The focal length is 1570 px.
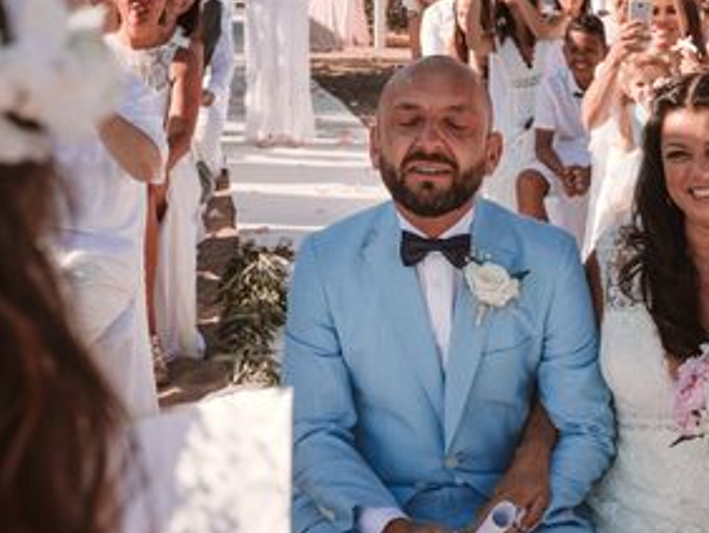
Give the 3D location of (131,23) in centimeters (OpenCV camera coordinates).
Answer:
(-92, -100, 658)

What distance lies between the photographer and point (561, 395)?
3.85 meters

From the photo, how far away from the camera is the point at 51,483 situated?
1110 millimetres

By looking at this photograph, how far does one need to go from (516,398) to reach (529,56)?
5.51m

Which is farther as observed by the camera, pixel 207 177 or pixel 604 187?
pixel 207 177

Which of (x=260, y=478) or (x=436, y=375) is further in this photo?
(x=436, y=375)

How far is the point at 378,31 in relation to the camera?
2642 cm

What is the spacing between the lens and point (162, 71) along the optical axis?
727 cm

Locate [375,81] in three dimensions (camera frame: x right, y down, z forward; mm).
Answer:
(300, -2536, 21629)

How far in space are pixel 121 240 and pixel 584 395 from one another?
1869 millimetres

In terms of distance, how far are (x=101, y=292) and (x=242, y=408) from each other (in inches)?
87.0

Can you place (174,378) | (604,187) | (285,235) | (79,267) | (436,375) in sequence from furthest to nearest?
(285,235)
(174,378)
(604,187)
(79,267)
(436,375)

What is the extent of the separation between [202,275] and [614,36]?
373 centimetres

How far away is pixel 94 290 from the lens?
490cm

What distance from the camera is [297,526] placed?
3.77m

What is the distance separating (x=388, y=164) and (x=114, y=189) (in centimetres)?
129

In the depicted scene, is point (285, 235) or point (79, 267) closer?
point (79, 267)

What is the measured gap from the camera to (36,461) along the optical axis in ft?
3.60

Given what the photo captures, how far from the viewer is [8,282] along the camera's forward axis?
1.06 meters

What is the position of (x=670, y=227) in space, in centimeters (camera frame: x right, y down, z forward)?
(81, -10, 397)

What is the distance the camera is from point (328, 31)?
2877 centimetres

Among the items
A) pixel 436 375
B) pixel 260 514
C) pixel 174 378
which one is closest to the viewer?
pixel 260 514

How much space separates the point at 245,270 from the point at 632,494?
4529 millimetres
